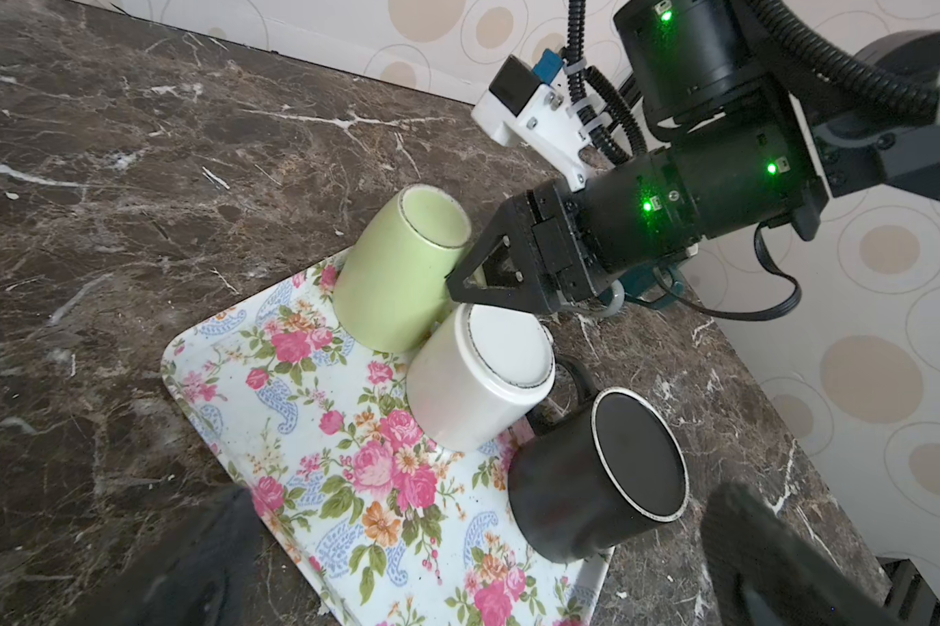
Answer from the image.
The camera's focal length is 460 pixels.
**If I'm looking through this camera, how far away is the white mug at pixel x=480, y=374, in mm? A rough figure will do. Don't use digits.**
Two hundred eighty-seven millimetres.

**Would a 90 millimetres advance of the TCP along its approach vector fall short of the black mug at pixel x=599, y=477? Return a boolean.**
True

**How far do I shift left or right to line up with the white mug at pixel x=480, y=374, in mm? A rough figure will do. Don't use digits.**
Right by five millimetres.

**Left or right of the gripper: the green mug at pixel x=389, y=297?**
Left.

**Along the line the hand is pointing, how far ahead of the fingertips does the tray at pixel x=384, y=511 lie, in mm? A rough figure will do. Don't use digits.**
One hundred twenty-seven millimetres.

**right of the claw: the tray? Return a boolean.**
False

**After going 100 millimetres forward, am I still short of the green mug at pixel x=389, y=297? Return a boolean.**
True

